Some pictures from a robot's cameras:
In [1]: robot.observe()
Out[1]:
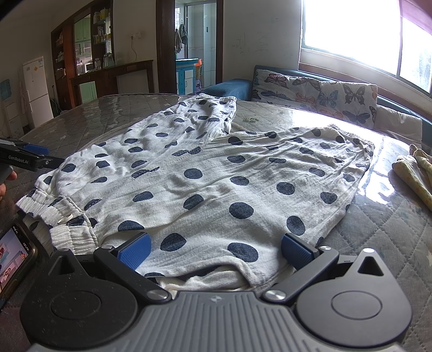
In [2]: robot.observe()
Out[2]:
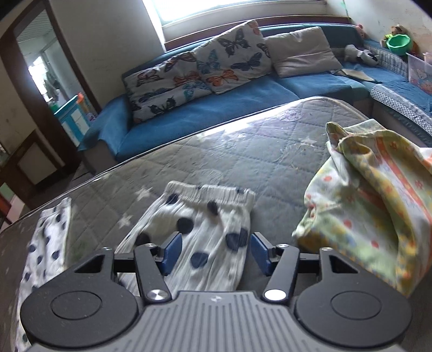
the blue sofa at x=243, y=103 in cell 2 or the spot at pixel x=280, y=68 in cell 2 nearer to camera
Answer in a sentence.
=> The blue sofa at x=243, y=103 in cell 2 sits closer.
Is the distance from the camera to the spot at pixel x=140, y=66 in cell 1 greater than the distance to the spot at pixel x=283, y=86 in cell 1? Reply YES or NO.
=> YES.
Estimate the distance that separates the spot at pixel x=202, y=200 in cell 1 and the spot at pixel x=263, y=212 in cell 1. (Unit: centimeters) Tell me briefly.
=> Estimated: 5.8 cm.
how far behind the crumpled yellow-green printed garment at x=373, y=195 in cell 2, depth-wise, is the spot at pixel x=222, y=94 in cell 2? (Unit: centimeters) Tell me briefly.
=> by 107.3 cm
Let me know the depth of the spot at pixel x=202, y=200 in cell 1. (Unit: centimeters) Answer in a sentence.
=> The camera is 18.7 cm from the spot at pixel x=202, y=200 in cell 1.
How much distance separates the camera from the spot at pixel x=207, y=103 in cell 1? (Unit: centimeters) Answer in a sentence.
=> The spot at pixel x=207, y=103 in cell 1 sits about 44.9 cm away.
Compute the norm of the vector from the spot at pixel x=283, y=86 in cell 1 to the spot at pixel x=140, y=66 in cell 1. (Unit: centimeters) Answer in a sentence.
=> The distance is about 167.5 cm.
